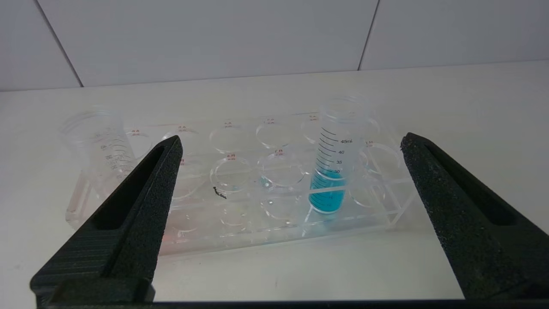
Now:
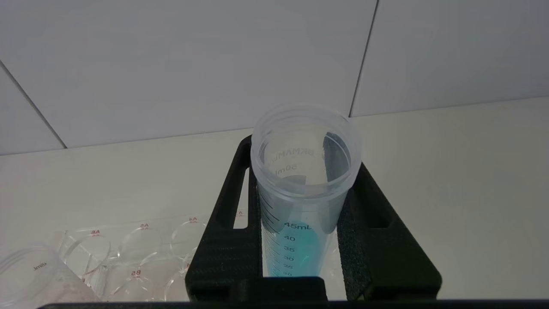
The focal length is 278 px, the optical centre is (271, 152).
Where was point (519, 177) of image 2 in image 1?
[511, 122]
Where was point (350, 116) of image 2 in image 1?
[359, 69]
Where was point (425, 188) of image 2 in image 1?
[428, 128]
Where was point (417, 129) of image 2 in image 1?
[418, 81]
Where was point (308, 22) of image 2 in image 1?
out of view
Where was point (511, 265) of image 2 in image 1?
[506, 188]
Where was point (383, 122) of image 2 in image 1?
[387, 75]
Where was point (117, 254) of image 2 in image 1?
hidden
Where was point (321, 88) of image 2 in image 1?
[331, 35]
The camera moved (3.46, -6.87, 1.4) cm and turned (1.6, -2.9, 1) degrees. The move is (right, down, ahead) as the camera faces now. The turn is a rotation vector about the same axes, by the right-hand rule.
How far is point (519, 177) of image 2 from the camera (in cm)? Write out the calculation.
Same point in image 1: (511, 122)
Lens distortion: small
With the camera's turn undone = (511, 122) rotated by (-1.6, 2.9, -1) degrees = (535, 124)
Disparity in y = 124 - 177 = -53 px
Pixels from centre = 124 - 152 = -28 px
Depth = (focal length · move down - pixels from centre · move ahead) / disparity = (278 · (-6.87) - (-28) · 1.4) / (-53) = (-1909.86 - (-39.2)) / (-53) = -1870.66 / (-53) = 35.3 cm
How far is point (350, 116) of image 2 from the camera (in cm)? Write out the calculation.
Same point in image 1: (359, 69)
Lens distortion: small
With the camera's turn undone = (359, 69) rotated by (-1.6, 2.9, -1) degrees = (373, 74)
Disparity in y = 74 - 116 = -42 px
Pixels from centre = 74 - 152 = -78 px
Depth = (focal length · move down - pixels from centre · move ahead) / disparity = (278 · (-6.87) - (-78) · 1.4) / (-42) = (-1909.86 - (-109.2)) / (-42) = -1800.66 / (-42) = 42.9 cm
